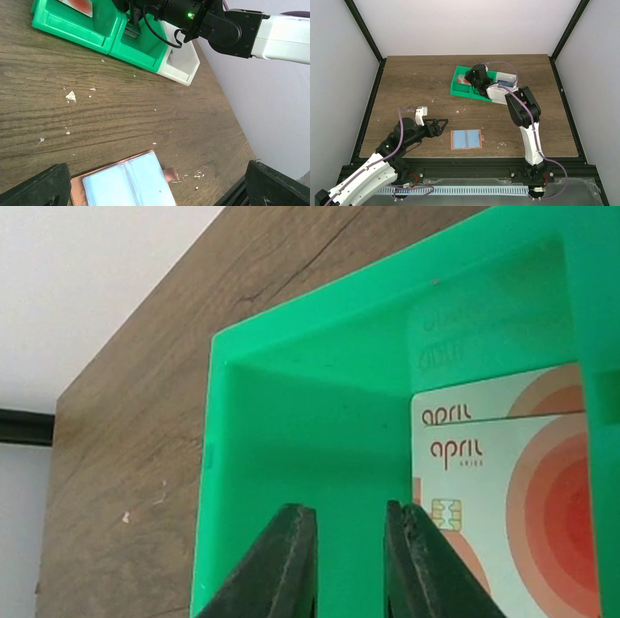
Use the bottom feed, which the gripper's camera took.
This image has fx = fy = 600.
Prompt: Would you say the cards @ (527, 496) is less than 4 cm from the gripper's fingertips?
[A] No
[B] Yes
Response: A

